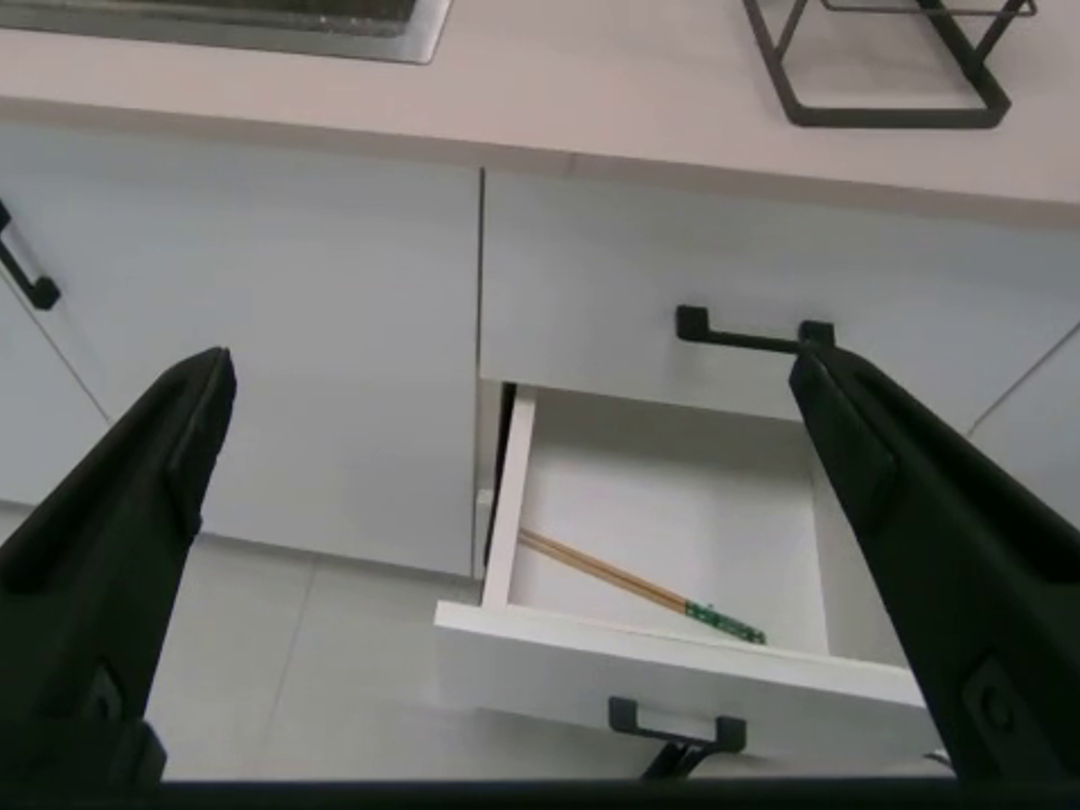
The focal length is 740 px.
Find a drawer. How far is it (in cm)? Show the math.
Position in the image: (952, 301)
Edges: (483, 277), (1061, 339)
Apparent size = sqrt((1061 - 483)**2 + (339 - 277)**2) = 581 px
Real size ~ 37.2 cm
Depth = focal length * real size / apparent size = 740 * 37.2 / 581 = 47.4 cm
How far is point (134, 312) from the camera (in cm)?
58.1
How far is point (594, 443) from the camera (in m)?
0.747
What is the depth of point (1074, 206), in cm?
35.7
